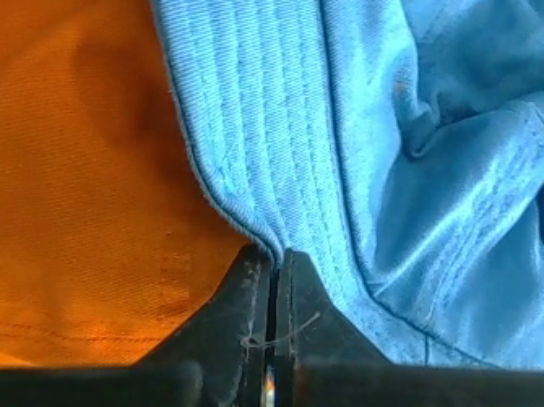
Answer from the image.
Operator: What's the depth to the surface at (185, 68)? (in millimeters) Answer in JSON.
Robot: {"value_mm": 129}
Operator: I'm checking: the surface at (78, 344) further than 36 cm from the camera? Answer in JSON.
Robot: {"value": false}
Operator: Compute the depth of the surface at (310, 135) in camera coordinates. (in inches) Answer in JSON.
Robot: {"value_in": 5.8}
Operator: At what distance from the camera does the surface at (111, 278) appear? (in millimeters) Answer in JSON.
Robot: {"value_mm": 147}
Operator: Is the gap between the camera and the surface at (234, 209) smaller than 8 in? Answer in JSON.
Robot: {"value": true}
